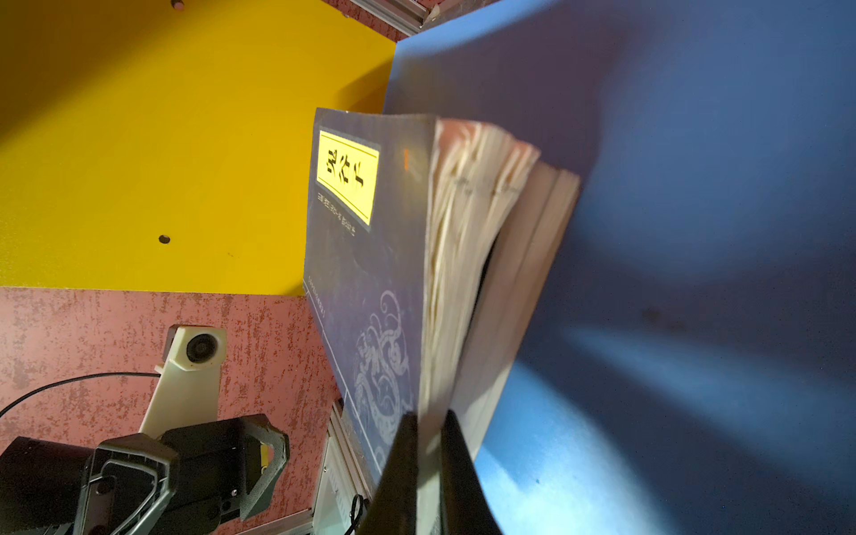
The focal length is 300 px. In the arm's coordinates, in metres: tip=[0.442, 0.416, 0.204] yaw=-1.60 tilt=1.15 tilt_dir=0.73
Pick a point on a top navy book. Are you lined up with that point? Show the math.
Top navy book: at (366, 259)
Where the gripper would land if it went straight down: (488, 418)
Offset right in the picture ≈ -0.028 m
Offset up in the picture ≈ 0.058 m
Picture right, in the arm's axes = (cos(yaw), sin(yaw)) = (cos(-1.60), sin(-1.60)) = (-0.029, -1.000)
Picture up, in the arm's axes = (-sin(yaw), cos(yaw)) = (1.000, -0.029)
Move = offset right × picture right + offset up × picture up = -0.028 × (-0.029, -1.000) + 0.058 × (1.000, -0.029) = (0.059, 0.026) m
New position = tip + move = (0.442, 0.416) + (0.059, 0.026) = (0.501, 0.442) m
Distance to move = √(0.059² + 0.026²) = 0.064 m
Lined up (within 0.02 m)? 0.064 ≥ 0.02, so no
